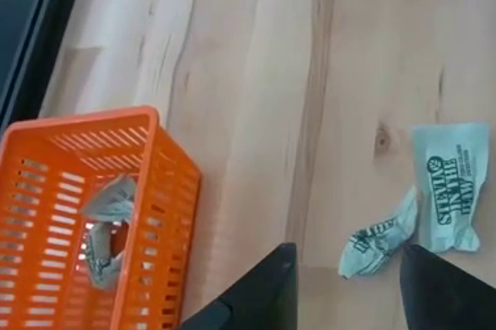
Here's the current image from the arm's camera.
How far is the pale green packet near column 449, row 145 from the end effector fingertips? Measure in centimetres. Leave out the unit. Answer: 11.3
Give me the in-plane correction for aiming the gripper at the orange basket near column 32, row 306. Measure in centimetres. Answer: left by 17.4 / down by 9.4
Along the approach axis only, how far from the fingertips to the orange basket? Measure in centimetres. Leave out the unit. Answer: 11.1
